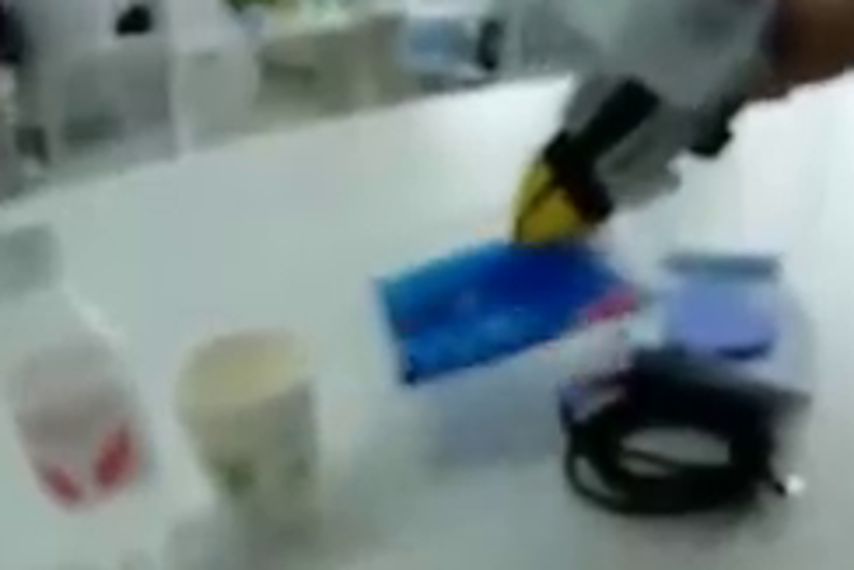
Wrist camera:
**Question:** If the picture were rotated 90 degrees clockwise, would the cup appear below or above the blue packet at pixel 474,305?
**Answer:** above

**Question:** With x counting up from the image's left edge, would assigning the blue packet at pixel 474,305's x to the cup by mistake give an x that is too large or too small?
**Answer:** too large

